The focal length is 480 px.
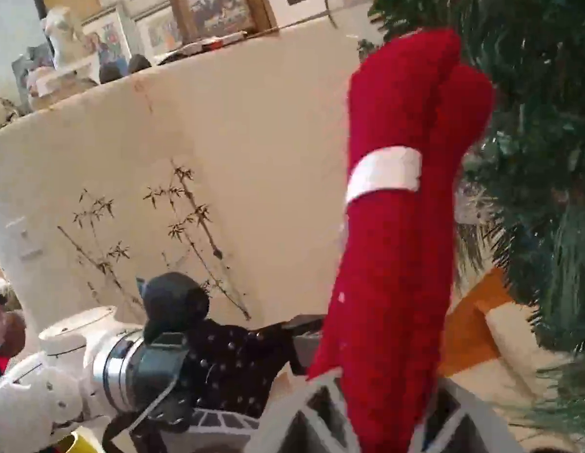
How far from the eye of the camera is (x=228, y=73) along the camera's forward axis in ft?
4.949

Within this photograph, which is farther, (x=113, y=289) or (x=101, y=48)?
(x=101, y=48)

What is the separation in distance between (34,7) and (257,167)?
1.275 metres

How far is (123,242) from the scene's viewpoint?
5.076 feet

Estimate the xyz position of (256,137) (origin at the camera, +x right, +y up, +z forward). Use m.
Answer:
(-0.121, 0.283, 1.537)

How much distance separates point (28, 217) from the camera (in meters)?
1.544

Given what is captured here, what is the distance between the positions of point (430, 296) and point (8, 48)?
2467mm

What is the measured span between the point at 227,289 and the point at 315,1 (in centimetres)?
101.9

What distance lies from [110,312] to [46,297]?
4.356ft

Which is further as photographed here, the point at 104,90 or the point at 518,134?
the point at 104,90

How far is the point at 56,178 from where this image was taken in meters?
1.501

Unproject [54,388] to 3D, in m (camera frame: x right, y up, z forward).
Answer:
(-0.210, -0.139, 0.418)

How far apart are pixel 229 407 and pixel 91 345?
6.53 inches

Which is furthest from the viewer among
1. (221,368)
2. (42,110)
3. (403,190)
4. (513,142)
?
(42,110)

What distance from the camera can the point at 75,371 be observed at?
0.415m

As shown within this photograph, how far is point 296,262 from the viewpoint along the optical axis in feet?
5.236

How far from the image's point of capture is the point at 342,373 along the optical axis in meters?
0.094

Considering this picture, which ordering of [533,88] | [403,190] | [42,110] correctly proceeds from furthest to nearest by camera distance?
[42,110] > [533,88] > [403,190]

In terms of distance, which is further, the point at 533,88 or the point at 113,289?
the point at 113,289

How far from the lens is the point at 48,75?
5.698 feet

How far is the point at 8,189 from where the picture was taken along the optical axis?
1.535 metres

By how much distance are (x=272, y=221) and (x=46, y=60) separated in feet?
4.002

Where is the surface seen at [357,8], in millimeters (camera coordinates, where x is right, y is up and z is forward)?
(46, 167, 355)
